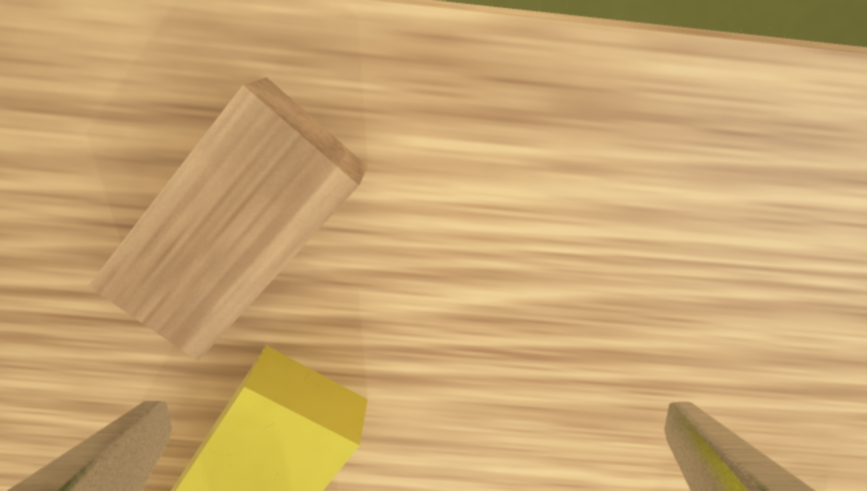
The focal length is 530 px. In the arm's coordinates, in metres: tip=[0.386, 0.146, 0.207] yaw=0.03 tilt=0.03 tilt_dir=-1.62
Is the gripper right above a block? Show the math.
Block: pixel (230, 219)
Where the gripper would land: (427, 196)
Offset right in the picture ≈ -0.061 m
Offset up in the picture ≈ 0.000 m
Picture right, in the arm's axes = (cos(yaw), sin(yaw)) = (cos(0.03), sin(0.03)) = (1.000, 0.030)
Picture up, in the arm's axes = (-sin(yaw), cos(yaw)) = (-0.030, 1.000)
Move = offset right × picture right + offset up × picture up = -0.061 × (1.000, 0.030) + 0.000 × (-0.030, 1.000) = (-0.061, -0.002) m
Target = tip + move = (0.386, 0.146) + (-0.061, -0.002) = (0.325, 0.144) m
Length of the move = √((-0.061)² + (-0.002)²) = 0.061 m
Lined up (within 0.02 m)? 0.061 ≥ 0.02, so no
